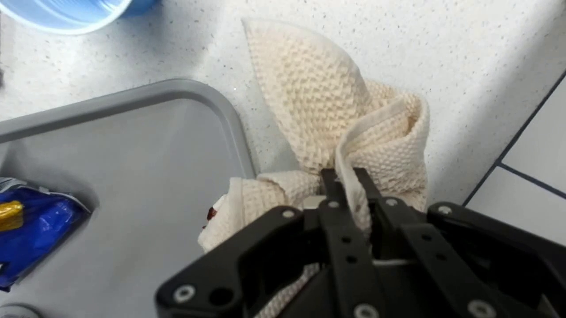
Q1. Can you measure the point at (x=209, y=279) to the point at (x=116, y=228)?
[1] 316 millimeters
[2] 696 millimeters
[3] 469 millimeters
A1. 1

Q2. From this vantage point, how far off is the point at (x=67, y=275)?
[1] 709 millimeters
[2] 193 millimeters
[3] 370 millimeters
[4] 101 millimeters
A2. 3

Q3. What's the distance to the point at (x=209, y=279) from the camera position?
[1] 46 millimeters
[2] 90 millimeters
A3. 2

